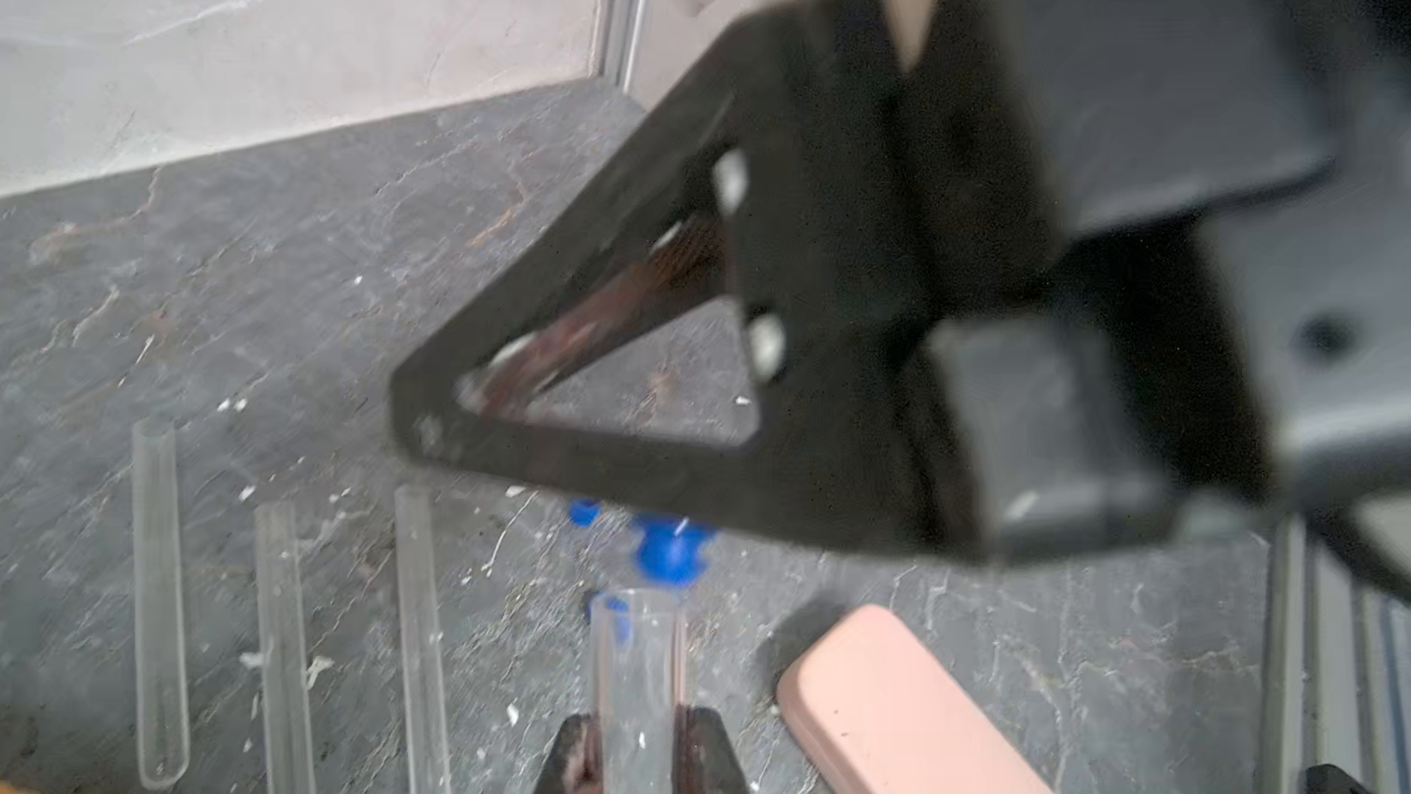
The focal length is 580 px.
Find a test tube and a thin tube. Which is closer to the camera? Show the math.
Test tube: at (159, 605), depth ≈ 23.1 cm
Thin tube: at (416, 562), depth ≈ 26.5 cm
Comparison: 23.1 < 26.5
Closer: test tube
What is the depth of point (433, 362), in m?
0.099
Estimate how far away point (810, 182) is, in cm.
7.1
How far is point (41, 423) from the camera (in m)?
0.268
